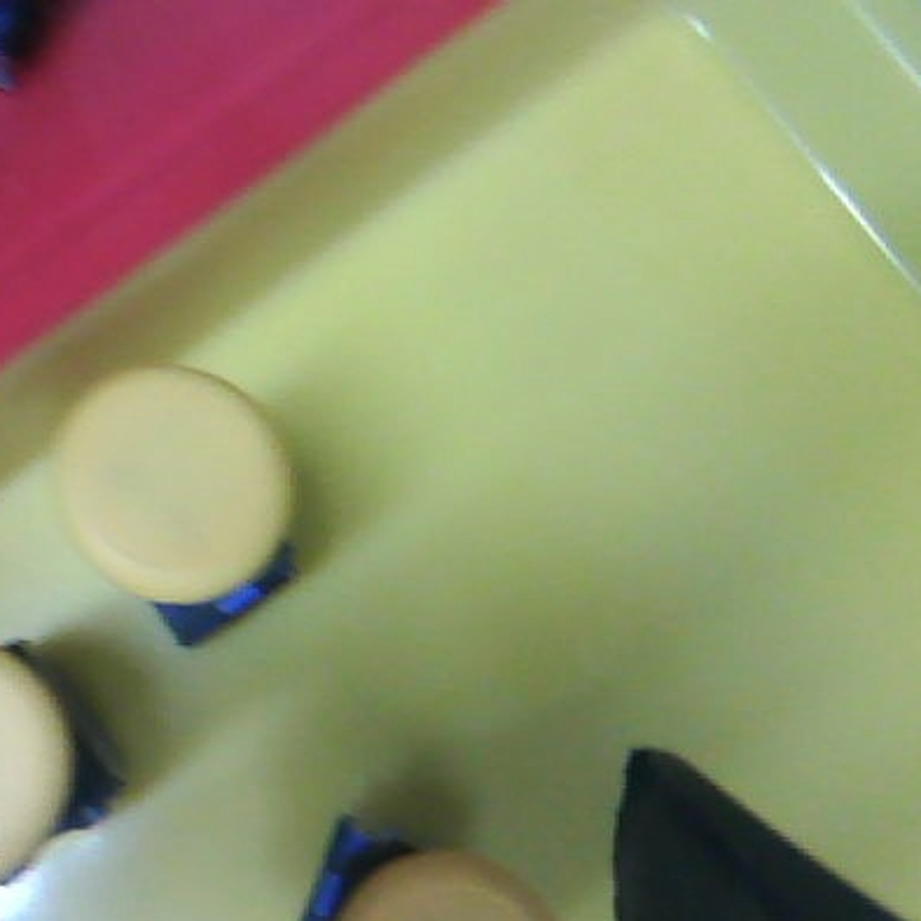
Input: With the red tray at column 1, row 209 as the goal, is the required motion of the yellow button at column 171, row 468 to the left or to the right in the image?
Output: Left
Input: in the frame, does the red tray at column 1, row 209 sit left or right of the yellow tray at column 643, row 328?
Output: Left
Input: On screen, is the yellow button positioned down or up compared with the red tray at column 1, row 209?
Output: Down
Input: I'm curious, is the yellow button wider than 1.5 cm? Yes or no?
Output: Yes
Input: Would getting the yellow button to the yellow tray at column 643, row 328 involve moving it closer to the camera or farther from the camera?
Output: Farther
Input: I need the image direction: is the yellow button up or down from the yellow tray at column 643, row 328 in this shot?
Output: Down
